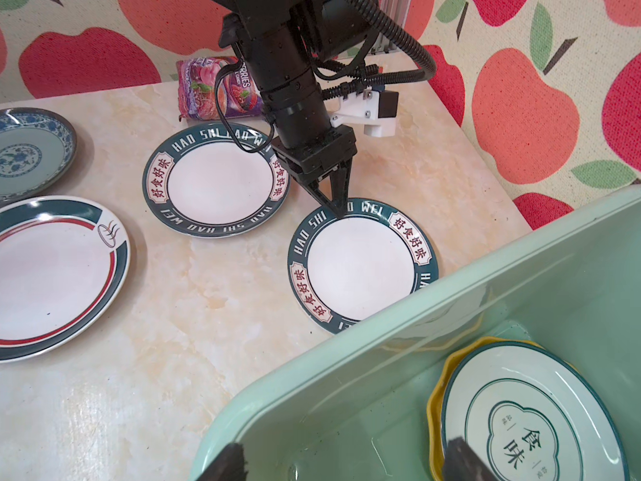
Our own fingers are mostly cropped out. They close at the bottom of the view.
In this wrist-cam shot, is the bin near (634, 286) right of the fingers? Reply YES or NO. YES
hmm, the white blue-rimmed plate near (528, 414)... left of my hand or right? right
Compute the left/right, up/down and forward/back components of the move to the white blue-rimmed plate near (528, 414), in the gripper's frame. 0.187 m right; 0.175 m down; 0.165 m forward
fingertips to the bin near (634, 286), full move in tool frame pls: 0.249 m right; 0.044 m down; 0.176 m forward
